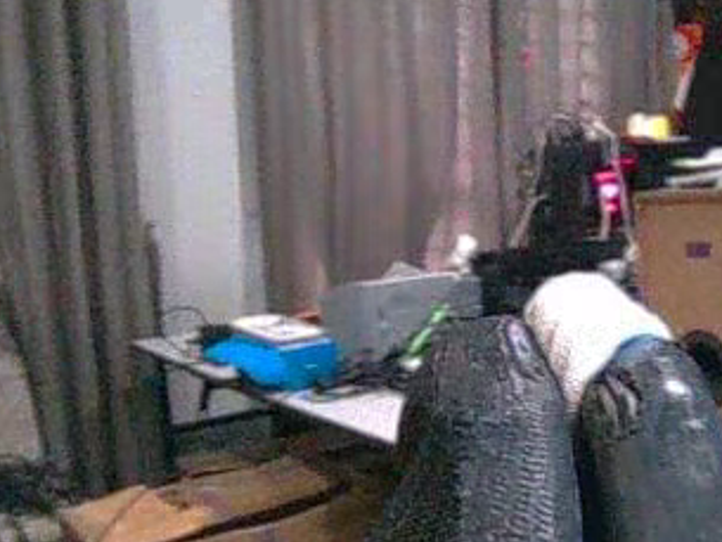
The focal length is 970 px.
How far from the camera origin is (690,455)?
7.0cm

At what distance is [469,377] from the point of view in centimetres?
8.0

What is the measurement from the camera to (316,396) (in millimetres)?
1575

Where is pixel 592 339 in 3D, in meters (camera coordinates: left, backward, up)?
(-0.021, -0.084, -0.006)

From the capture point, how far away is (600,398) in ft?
0.258

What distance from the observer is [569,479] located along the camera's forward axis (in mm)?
69

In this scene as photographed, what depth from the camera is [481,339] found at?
0.086 meters

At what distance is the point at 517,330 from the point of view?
8.8 cm

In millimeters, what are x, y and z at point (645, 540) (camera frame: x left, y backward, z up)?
(-20, -65, -19)

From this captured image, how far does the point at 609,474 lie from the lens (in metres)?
0.072

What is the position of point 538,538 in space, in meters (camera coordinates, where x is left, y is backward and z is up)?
(-0.012, -0.063, -0.018)

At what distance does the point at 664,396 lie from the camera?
0.077 m
